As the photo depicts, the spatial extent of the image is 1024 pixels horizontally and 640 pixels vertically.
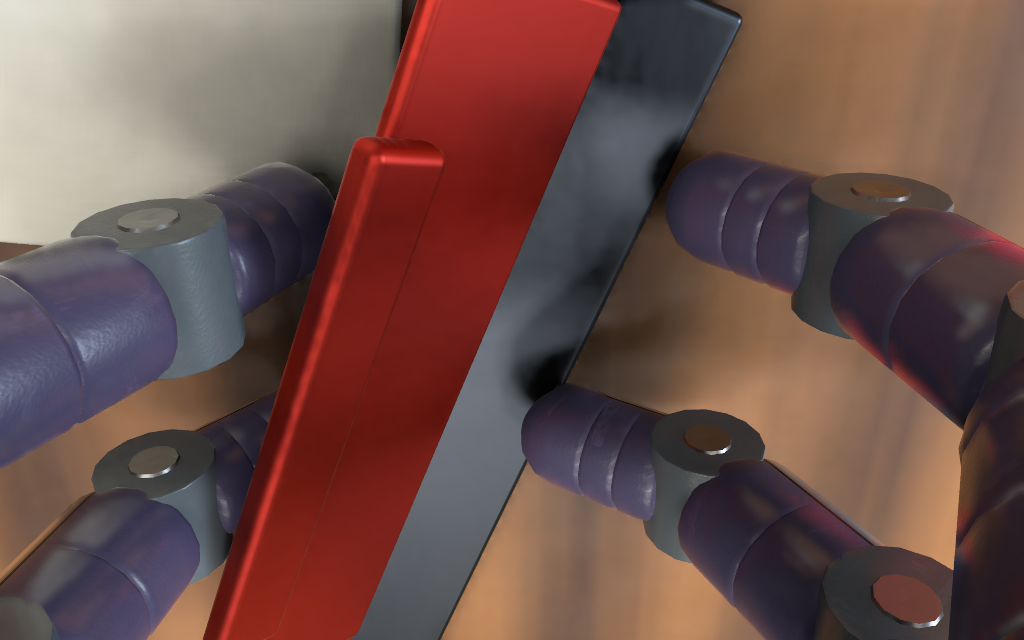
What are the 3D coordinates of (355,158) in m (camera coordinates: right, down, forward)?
(-0.020, -0.021, 0.107)

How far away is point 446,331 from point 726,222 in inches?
2.03

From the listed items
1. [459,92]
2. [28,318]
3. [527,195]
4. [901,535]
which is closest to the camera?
[28,318]

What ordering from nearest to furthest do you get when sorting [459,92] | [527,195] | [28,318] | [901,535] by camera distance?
[28,318] < [459,92] < [527,195] < [901,535]

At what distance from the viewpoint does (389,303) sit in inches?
4.83

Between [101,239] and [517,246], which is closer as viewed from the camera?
[101,239]

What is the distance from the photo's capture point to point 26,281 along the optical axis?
95 mm

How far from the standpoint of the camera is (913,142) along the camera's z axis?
0.488 ft

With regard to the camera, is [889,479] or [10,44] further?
[889,479]

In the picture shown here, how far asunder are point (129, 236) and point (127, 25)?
46mm

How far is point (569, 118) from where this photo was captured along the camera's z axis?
0.448 feet

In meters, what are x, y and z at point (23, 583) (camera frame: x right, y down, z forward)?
(-0.066, 0.036, 0.112)

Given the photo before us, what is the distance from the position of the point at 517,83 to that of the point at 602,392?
6.3 cm

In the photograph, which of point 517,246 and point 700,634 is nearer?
point 517,246

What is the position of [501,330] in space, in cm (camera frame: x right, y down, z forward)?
(-0.2, 0.2, 15.8)

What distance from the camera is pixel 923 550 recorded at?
0.643 ft

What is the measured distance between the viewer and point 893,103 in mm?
145

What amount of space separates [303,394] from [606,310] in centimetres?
6.6

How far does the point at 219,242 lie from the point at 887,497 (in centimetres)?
15.5

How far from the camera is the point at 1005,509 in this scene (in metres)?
0.064

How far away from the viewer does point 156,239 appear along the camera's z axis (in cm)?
10.6

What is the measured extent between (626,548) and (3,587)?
12.6cm

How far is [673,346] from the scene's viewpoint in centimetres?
16.7
